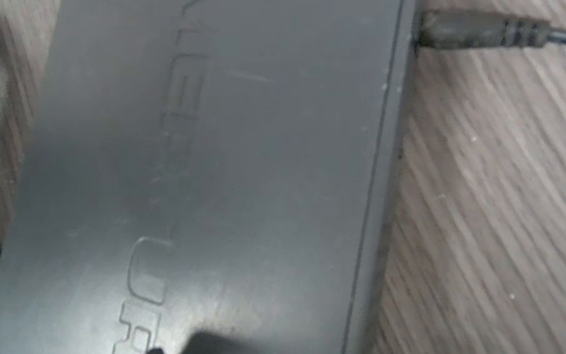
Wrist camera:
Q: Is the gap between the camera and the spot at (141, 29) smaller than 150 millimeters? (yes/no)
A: yes
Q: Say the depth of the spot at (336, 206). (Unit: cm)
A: approx. 9.0 centimeters
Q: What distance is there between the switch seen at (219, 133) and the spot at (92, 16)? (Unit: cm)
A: approx. 5.8 centimeters
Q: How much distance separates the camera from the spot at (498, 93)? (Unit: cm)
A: approx. 10.4 centimeters
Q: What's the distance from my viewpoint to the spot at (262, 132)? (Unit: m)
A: approx. 0.100 meters
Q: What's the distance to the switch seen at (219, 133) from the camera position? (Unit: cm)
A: approx. 10.4 centimeters
